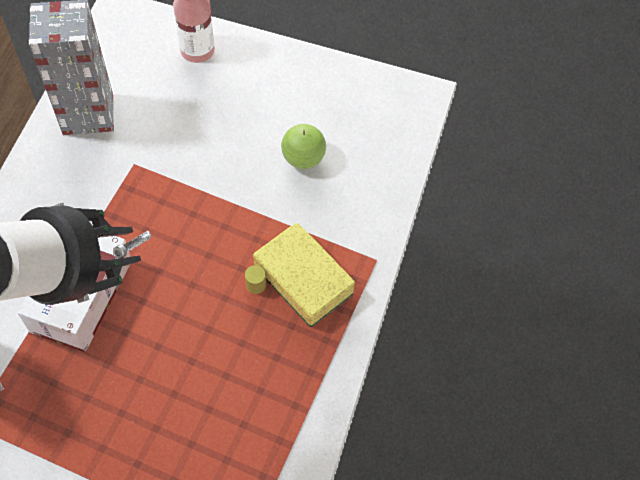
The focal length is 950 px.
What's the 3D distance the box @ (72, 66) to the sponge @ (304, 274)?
0.38 metres
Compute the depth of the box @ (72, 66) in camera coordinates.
1.16 metres
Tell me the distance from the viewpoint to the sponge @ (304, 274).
1.16 metres
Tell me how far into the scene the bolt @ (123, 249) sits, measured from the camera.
0.88 metres
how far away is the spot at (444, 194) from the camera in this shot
2.24 metres
